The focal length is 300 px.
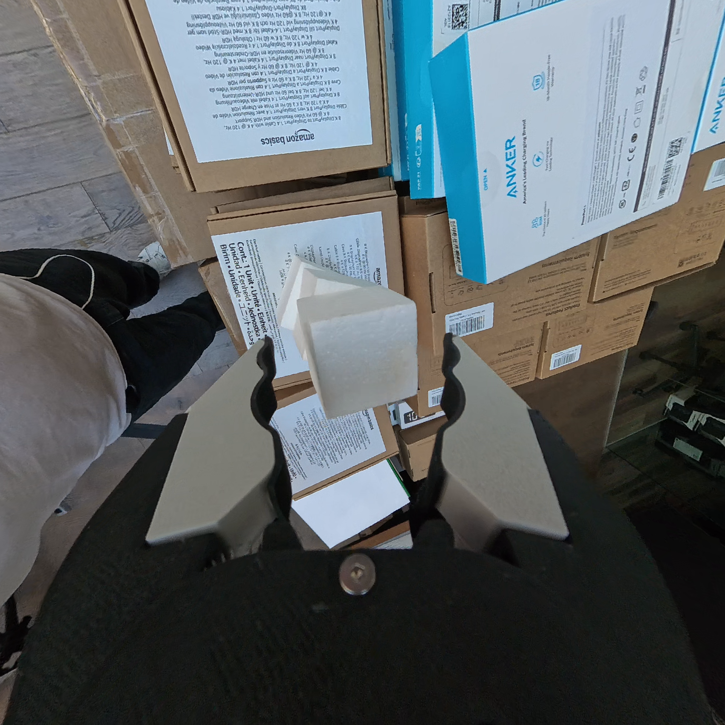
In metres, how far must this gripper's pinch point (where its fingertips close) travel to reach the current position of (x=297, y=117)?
0.18

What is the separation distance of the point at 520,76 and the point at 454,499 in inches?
8.50

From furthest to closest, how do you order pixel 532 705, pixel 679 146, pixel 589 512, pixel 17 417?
pixel 17 417 → pixel 679 146 → pixel 589 512 → pixel 532 705

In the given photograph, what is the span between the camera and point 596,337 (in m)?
0.42

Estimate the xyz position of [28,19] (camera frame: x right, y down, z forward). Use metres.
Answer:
(-0.973, -1.000, 0.886)

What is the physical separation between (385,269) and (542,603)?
10.21 inches

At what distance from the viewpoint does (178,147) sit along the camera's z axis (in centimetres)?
20.5

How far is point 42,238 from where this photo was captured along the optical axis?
1.10 meters

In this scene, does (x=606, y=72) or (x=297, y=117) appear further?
(x=297, y=117)

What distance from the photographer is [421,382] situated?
0.36 meters

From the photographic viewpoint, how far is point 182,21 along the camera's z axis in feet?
0.58

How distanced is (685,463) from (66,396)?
457.2 centimetres

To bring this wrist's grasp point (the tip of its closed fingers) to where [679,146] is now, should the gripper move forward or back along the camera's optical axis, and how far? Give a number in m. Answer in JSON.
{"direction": "forward", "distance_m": 0.058}

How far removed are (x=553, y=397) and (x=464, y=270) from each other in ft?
8.29

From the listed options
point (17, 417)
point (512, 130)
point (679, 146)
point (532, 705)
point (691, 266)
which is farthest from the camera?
point (691, 266)

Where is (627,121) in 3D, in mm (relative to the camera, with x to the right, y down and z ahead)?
(166, -151, 191)

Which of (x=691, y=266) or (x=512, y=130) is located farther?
(x=691, y=266)

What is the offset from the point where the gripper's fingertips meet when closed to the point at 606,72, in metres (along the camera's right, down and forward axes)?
(0.141, -0.153, 0.021)

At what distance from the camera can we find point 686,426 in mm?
2776

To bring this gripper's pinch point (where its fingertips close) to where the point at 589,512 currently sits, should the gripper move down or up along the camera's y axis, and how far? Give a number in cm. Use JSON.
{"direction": "down", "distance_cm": 4.4}

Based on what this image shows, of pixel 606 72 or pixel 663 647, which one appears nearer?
pixel 663 647

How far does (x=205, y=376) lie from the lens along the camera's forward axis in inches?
58.83

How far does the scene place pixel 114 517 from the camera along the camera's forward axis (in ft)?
0.20

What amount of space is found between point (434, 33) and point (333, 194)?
117 millimetres

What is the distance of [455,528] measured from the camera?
0.231 feet

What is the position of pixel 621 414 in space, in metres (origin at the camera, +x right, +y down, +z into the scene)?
(2.320, 0.468, 2.722)

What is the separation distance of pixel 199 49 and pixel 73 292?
50.2 cm
